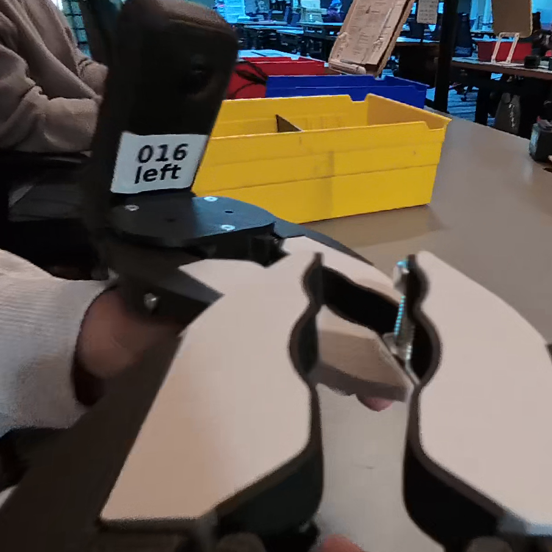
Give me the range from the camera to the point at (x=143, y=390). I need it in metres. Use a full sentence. The point at (x=143, y=390) has a depth from the camera of 0.088 m.
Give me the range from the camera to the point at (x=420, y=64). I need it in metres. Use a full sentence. The point at (x=420, y=64) has a depth from the camera of 4.193 m.
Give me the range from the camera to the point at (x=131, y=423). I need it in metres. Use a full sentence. The point at (x=131, y=423) has a depth from the camera of 0.082 m.
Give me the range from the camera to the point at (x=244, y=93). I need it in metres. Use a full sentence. The point at (x=244, y=93) has a depth from the camera of 1.308 m.
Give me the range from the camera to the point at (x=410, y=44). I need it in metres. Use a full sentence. The point at (x=410, y=44) has a depth from the camera of 4.106 m.
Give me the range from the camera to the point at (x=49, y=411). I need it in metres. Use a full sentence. The point at (x=49, y=411) has a depth from the camera of 0.248 m.
